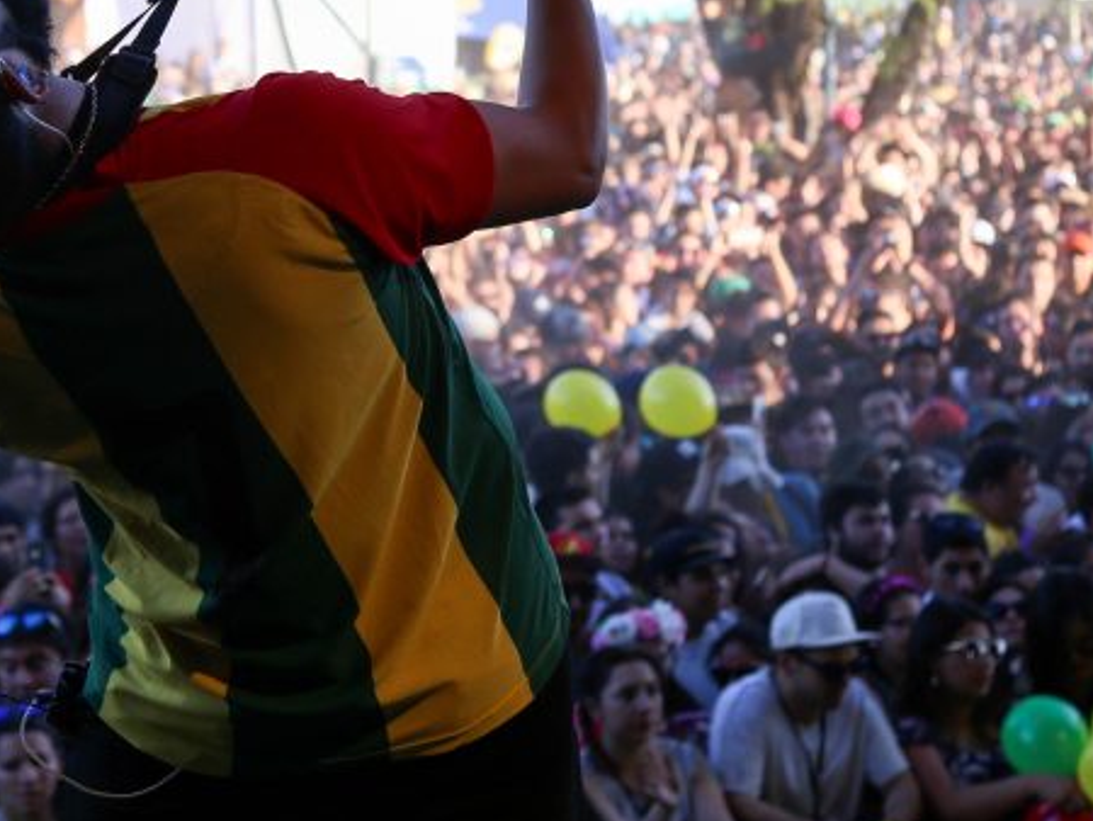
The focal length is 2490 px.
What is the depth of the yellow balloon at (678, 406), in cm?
950.8
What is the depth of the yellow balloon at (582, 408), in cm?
964.1
